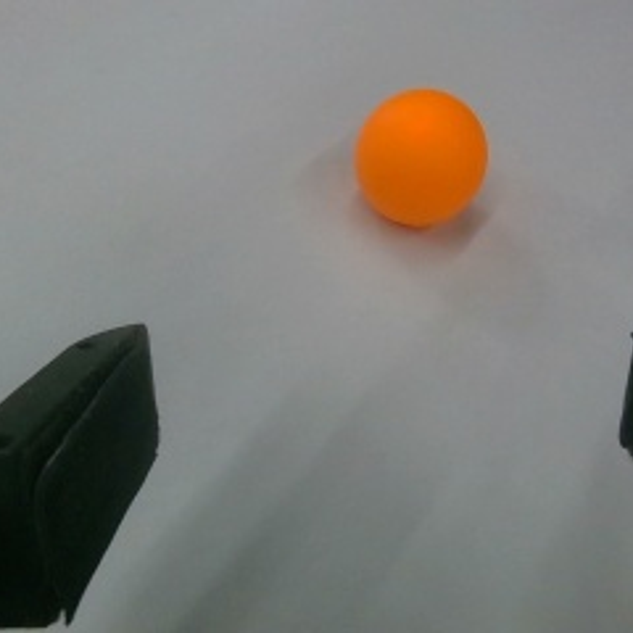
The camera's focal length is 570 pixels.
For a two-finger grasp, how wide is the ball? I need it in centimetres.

For the ball, the width is 3.8 cm.

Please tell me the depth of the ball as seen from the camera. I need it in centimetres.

The ball is at a depth of 15.7 cm.

